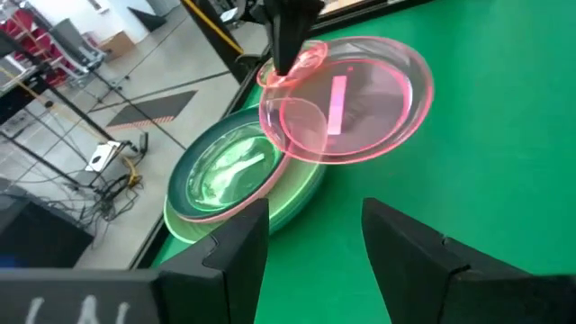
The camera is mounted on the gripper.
Q1. Is the small green plate at (232, 171) farther from the camera than the surface at (119, 54)?
A1. no

Q2. Please verify whether the lens is less than 390 centimetres from the surface at (171, 19).
A2. no

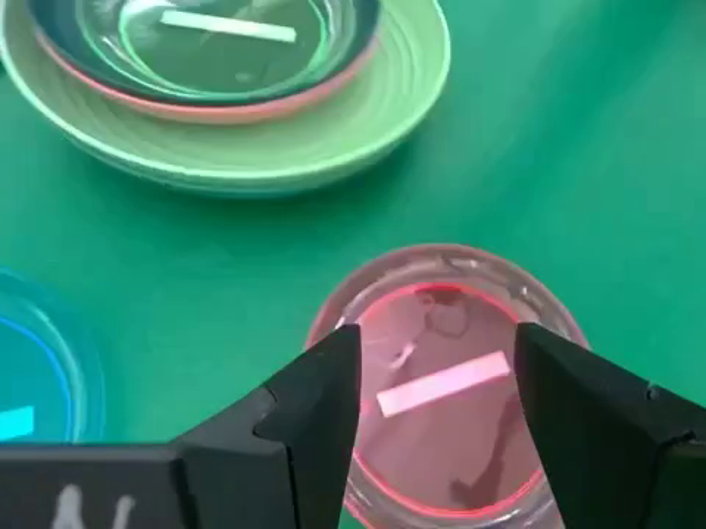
Q3. Please verify whether the lens is less than 55 centimetres from the surface at (450, 469).
A3. yes

